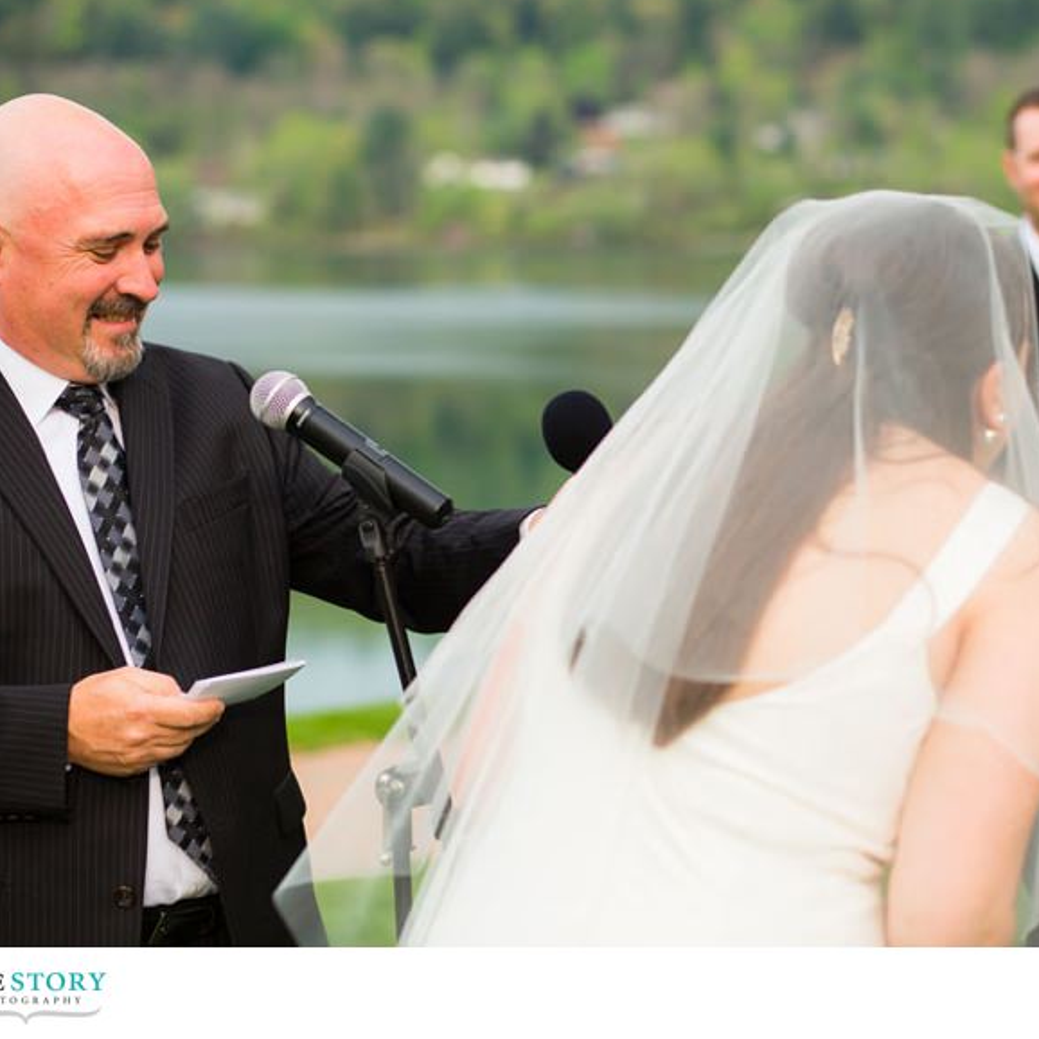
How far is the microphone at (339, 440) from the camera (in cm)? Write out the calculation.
Edge pixels: (254, 382), (450, 515)
Real span parallel to the image plane ≈ 38.0 cm
Span in pixels = √((450 - 254)² + (515 - 382)²) = 237 px
Focal length ≈ 1870 px
Depth = focal length × real span / span in pixels = 1870 × 38.0 / 237 = 299.8 cm
